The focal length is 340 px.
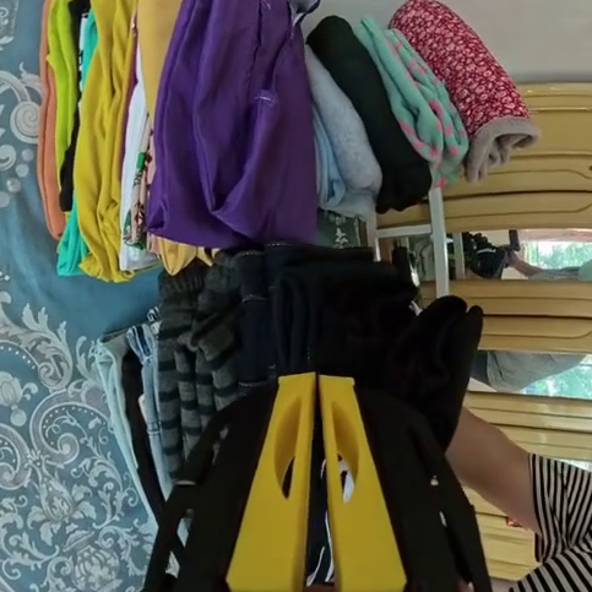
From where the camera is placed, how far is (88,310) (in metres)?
0.371

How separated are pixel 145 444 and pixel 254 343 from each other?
0.689ft

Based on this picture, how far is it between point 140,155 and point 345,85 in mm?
434

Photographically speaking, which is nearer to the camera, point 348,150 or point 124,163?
point 124,163

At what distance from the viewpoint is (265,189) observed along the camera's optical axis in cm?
33.6

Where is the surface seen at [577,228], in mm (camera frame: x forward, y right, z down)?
(790, 781, -248)

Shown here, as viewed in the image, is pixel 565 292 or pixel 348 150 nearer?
pixel 348 150

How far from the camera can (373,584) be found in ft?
0.160

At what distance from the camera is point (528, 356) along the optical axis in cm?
96.2

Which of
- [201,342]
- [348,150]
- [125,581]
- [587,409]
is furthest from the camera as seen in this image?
[587,409]

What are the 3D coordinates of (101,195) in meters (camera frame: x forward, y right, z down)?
(0.275, -0.166, -0.095)

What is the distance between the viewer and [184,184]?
0.249 meters

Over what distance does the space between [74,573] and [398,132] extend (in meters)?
0.785

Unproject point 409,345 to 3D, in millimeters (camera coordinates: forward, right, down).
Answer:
(263, 90, 36)

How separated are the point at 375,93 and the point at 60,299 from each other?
1.807 feet

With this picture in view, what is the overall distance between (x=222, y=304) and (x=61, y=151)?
24.9 cm

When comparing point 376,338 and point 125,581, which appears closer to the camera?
point 376,338

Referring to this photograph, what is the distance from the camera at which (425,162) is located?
0.566m

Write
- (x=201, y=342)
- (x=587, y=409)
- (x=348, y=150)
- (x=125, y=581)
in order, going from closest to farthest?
(x=201, y=342) → (x=125, y=581) → (x=348, y=150) → (x=587, y=409)

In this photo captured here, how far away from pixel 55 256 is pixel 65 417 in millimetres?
180

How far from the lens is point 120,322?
40.2cm

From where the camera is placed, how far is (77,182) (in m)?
0.262

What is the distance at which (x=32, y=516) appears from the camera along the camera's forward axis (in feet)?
0.854
